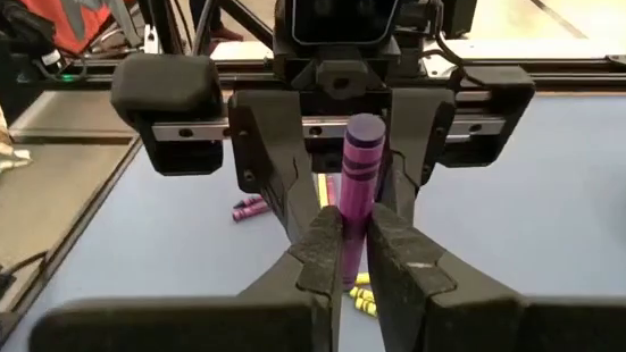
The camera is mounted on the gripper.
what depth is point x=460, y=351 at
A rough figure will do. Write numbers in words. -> five centimetres
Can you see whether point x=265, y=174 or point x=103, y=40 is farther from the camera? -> point x=103, y=40
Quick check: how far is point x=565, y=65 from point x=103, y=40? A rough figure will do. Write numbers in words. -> three hundred one centimetres
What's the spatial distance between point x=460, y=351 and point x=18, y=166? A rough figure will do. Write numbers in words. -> two hundred thirty-one centimetres
